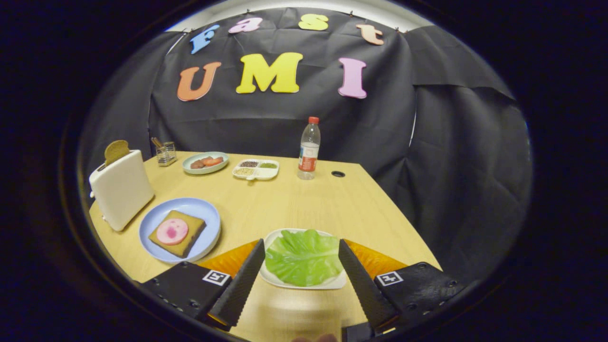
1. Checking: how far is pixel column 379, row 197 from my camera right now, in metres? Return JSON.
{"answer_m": 0.445}
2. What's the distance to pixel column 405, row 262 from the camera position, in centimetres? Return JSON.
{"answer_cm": 19.4}
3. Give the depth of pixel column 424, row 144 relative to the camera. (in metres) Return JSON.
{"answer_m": 0.649}
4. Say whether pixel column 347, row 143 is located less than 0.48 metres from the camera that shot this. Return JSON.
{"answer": false}
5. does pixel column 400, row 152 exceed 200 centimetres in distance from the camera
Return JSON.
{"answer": false}
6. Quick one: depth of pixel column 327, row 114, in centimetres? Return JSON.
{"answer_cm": 77.2}
